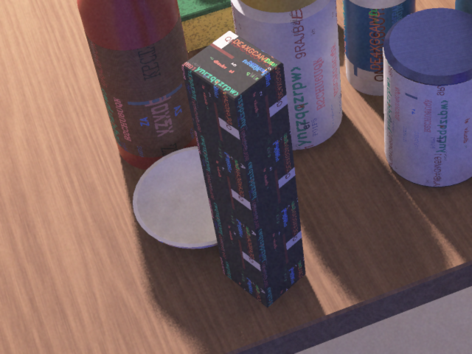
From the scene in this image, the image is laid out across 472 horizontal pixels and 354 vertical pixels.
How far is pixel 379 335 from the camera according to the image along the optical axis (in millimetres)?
1657

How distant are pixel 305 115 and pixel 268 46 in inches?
2.82

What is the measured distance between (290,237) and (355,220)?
0.084 meters

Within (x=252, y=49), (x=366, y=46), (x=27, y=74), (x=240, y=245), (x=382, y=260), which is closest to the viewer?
(x=252, y=49)

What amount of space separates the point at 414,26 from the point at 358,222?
141 mm

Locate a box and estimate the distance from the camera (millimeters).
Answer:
(247,164), 624 millimeters

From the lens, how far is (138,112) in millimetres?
777

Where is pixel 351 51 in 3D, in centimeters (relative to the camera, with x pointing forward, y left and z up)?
(83.1, -8.7, 9.5)

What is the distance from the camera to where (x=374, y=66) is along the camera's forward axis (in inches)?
32.55

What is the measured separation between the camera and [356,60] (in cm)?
83.1

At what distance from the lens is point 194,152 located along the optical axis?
0.804 meters

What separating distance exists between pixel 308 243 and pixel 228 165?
145 millimetres

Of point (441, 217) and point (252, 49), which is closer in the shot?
point (252, 49)

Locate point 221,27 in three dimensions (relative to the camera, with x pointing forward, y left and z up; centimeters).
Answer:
(89.7, 1.2, 12.2)

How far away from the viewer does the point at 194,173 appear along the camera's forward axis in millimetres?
806

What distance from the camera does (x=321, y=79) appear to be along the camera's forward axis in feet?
2.525

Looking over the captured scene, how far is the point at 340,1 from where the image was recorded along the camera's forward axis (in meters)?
0.927

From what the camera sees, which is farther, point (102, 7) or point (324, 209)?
point (324, 209)
